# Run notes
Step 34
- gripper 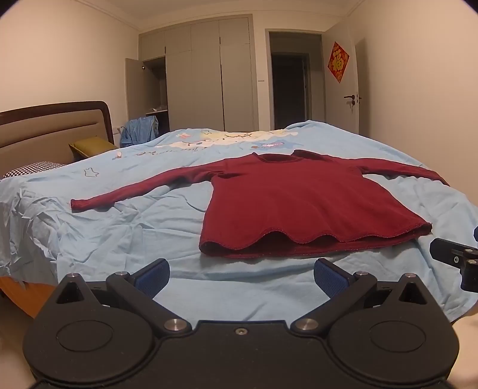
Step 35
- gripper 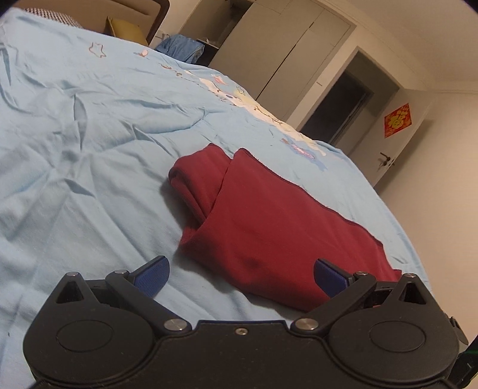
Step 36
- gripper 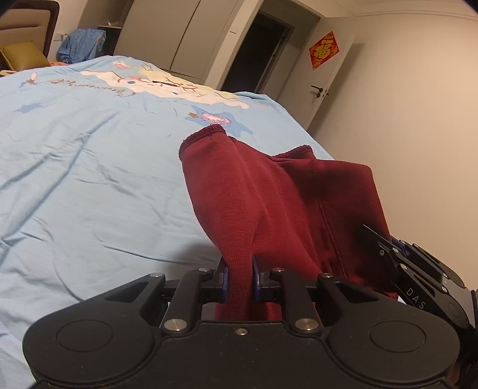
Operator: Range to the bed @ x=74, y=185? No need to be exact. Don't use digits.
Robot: two hundred sixty-four millimetres
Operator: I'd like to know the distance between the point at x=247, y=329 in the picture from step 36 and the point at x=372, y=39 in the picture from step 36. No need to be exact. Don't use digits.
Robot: two thousand eight hundred eighty-five millimetres
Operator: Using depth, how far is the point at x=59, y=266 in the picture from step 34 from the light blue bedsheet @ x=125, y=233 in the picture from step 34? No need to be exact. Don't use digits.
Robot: one hundred twenty-two millimetres
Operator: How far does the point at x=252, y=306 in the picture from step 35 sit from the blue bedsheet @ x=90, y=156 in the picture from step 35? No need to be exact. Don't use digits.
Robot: one hundred seventy-five millimetres
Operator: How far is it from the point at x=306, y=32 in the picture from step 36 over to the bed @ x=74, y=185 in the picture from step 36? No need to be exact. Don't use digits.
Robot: four thousand one hundred ninety millimetres
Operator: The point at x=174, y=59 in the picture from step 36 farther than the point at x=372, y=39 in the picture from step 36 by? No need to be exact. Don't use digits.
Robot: five hundred seventeen millimetres
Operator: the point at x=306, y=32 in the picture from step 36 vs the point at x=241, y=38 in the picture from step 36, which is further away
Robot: the point at x=306, y=32 in the picture from step 36
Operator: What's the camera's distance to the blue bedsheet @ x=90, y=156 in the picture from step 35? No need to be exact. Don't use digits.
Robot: one hundred forty-six millimetres
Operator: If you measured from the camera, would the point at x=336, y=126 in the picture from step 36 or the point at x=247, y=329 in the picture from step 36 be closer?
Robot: the point at x=247, y=329 in the picture from step 36
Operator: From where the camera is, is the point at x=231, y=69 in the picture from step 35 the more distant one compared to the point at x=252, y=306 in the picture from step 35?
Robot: yep
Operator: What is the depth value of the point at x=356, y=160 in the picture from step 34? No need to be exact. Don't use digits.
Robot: six hundred sixty millimetres
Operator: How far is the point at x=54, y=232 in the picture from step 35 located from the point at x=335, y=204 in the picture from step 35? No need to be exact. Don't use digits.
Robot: five hundred forty millimetres
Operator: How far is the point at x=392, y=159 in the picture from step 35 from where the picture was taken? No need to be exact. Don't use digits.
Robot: one thousand nine hundred eleven millimetres
